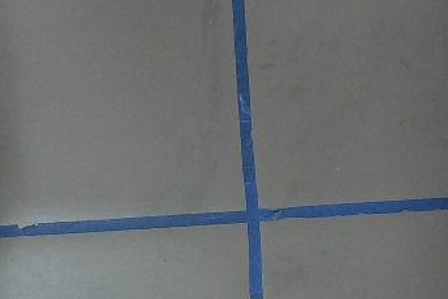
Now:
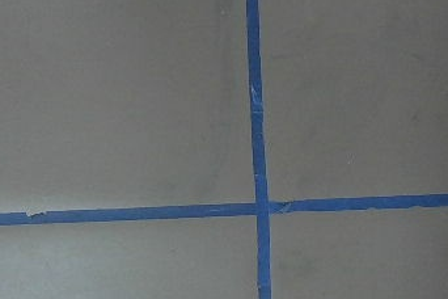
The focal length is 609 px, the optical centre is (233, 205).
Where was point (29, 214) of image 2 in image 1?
[21, 226]
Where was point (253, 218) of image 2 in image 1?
[243, 226]
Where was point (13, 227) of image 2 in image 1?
[5, 240]
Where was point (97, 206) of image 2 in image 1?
[88, 217]
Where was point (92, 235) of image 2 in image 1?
[84, 246]
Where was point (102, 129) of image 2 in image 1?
[92, 140]
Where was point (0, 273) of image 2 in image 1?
out of view
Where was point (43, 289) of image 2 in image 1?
out of view
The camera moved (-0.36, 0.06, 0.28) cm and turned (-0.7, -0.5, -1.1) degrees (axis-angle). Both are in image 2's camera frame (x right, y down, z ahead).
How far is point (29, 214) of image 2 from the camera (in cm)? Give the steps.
Same point in image 1: (21, 226)
Lens distortion: small
Without the rotation = (21, 226) rotated by (0.7, 0.5, 1.1) degrees = (27, 214)
Shift in x = 27 - 29 = -2 px, too small to triangulate
Depth ≈ 49.5 cm
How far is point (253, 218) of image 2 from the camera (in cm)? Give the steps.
Same point in image 1: (243, 226)
Lens distortion: small
Without the rotation = (243, 226) rotated by (0.7, 0.5, 1.1) degrees = (248, 219)
Shift in x = 248 - 253 = -5 px, too small to triangulate
Depth ≈ 48.9 cm
